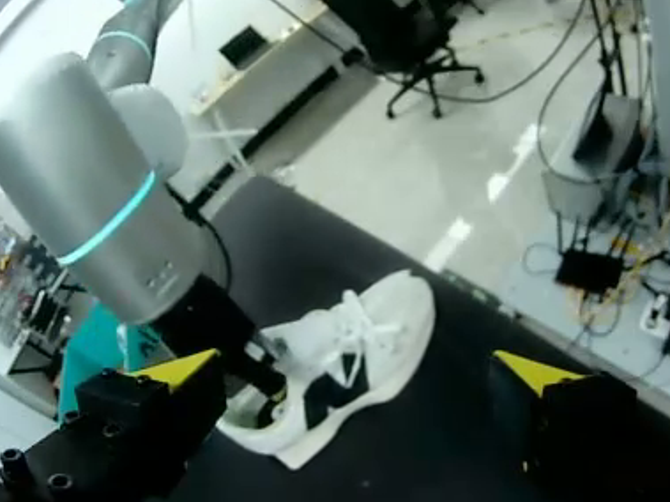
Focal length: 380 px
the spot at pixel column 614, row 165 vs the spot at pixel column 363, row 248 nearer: the spot at pixel column 363, row 248
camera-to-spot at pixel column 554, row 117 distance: 150.2 centimeters
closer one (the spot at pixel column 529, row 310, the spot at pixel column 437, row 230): the spot at pixel column 529, row 310
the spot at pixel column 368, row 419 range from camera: 40.2 centimeters
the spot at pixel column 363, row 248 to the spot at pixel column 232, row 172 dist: 297.4 centimeters
